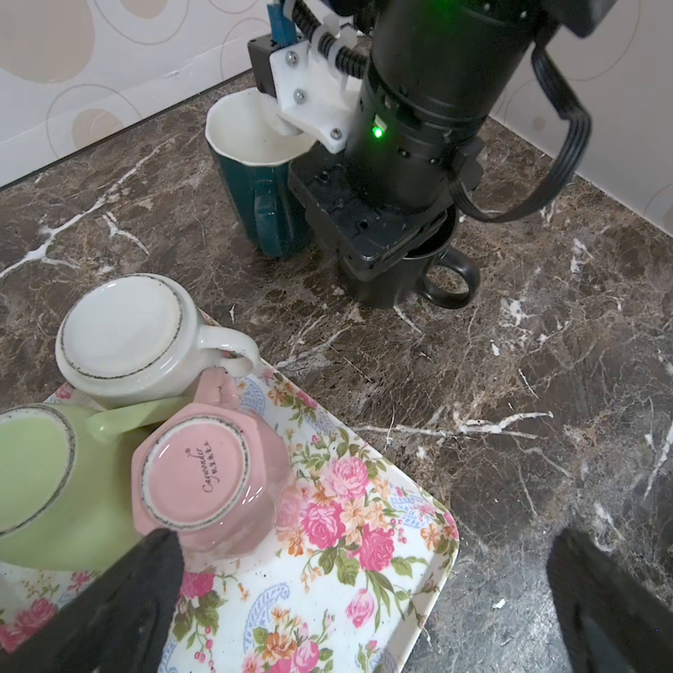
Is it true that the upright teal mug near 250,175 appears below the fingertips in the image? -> No.
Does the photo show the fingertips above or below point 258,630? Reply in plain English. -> The fingertips appear above point 258,630 in the photo.
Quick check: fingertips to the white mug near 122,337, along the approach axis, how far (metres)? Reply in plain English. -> Still 0.141 m.
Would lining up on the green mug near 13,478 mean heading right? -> No.
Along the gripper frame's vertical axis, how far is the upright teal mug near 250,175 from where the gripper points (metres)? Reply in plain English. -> For the arm to point straight at the upright teal mug near 250,175, its up/down shift in gripper coordinates is 0.062 m up.
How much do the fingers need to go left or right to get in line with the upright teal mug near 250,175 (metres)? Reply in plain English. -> 0.081 m left or so.
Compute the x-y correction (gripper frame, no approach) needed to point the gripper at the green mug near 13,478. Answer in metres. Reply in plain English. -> The in-plane displacement from the gripper axis to the green mug near 13,478 amounts to 0.161 m left and 0.044 m down.
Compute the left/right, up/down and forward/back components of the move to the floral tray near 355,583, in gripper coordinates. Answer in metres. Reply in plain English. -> The fingertips will meet the floral tray near 355,583 after a gripper-frame move of 0.006 m left, 0.164 m down and 0.092 m forward.
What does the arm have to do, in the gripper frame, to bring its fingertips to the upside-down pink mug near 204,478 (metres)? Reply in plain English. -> Go 0.073 m left, 0.044 m down and 0.063 m forward.
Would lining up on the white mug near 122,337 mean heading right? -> No.
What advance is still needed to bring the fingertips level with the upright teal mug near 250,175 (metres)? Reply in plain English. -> Something like 0.223 m.
